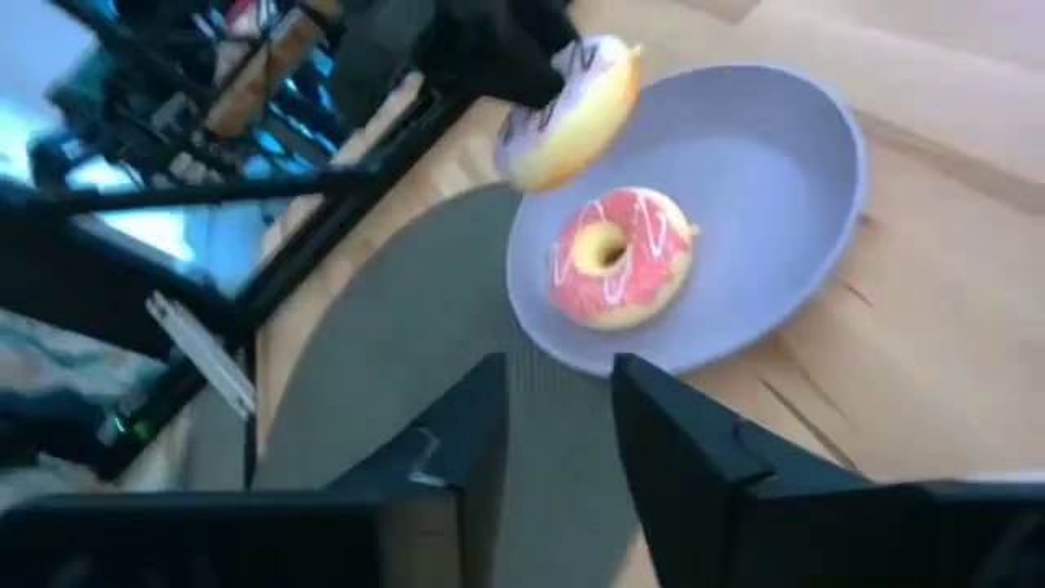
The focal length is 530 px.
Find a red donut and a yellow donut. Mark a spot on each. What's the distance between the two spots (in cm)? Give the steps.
Red donut: at (622, 250), depth ~ 28.7 cm
Yellow donut: at (552, 141), depth ~ 24.0 cm
Gap in the image plane ~ 6.1 cm
Depth gap = 28.7 - 24.0 = 4.7 cm
Straight-line distance = sqrt(gap in the image plane**2 + depth gap**2) = sqrt(6.1**2 + 4.7**2) = 7.7 cm
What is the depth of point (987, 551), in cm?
3.7
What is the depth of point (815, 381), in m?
0.23
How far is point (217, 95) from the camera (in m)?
1.59
